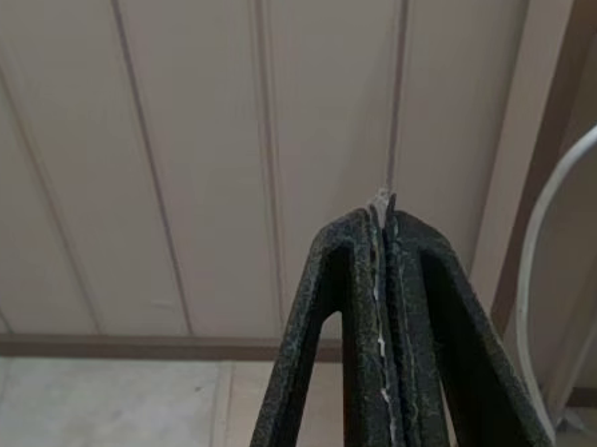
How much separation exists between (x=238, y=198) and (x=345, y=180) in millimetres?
111

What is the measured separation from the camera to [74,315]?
41.08 inches

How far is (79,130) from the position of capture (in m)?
0.816

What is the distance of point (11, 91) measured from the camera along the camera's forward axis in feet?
2.562

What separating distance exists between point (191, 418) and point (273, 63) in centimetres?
49.2

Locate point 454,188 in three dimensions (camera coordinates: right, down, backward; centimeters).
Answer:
(15.3, -3.3, -85.6)

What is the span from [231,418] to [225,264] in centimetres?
20.9

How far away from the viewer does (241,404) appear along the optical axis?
106.9 cm

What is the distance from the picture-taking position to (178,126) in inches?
31.87

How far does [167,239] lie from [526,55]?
0.446 metres

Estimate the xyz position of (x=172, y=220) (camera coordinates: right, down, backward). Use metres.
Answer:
(-0.132, -0.001, -0.909)

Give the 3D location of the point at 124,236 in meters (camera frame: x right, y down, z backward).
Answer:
(-0.188, 0.016, -0.934)

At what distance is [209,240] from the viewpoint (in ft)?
3.065

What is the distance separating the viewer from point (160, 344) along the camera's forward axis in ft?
3.566

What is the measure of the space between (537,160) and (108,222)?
1.618ft

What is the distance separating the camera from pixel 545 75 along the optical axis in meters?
0.546

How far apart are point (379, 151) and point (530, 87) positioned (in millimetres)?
228

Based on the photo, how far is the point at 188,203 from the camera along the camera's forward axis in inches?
35.04
